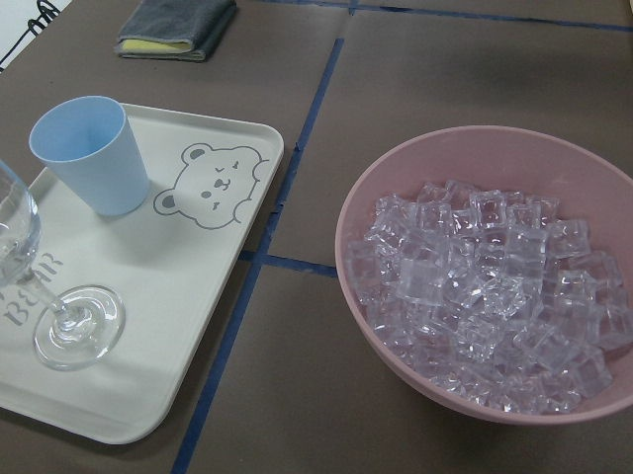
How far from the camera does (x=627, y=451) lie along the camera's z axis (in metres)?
0.289

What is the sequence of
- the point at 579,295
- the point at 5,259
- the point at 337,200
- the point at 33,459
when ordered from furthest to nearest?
1. the point at 337,200
2. the point at 33,459
3. the point at 579,295
4. the point at 5,259

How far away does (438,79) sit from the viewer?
50.3 centimetres

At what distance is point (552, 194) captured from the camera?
13.32 inches

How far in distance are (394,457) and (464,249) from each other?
14.3 centimetres

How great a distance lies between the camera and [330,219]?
40.6 cm

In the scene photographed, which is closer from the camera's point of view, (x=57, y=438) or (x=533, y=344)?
(x=533, y=344)

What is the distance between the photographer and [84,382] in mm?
336

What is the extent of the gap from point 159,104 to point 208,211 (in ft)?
0.566

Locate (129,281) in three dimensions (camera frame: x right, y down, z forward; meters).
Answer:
(-0.156, 0.035, 0.382)

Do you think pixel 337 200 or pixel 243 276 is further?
pixel 337 200

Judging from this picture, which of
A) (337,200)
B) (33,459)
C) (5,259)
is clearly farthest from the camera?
(337,200)

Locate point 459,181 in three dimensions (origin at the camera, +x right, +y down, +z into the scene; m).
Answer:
(0.109, -0.045, 0.351)

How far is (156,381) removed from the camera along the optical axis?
1.093 feet

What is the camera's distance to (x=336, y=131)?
0.468 m

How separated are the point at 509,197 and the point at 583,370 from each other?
132 mm

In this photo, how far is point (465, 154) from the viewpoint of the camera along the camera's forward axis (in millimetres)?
339

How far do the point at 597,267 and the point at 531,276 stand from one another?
4.6 cm

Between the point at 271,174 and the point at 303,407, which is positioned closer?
the point at 303,407

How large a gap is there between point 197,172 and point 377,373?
10.06 inches

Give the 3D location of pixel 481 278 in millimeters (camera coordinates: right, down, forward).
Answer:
(104, 25, 293)

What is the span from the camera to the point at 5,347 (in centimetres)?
35.6

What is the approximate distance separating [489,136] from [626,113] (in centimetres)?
23.2
